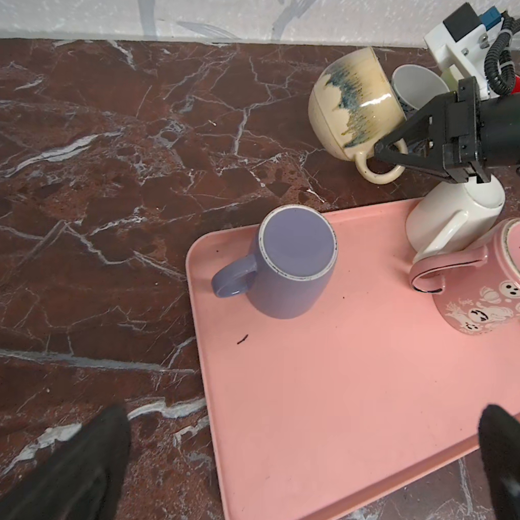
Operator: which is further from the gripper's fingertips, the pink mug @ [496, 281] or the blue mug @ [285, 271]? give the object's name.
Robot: pink mug
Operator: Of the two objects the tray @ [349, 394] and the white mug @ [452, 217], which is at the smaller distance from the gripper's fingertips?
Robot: tray
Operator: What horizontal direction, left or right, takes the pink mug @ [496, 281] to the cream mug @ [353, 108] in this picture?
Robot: left
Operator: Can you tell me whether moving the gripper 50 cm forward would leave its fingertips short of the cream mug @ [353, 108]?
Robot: No.
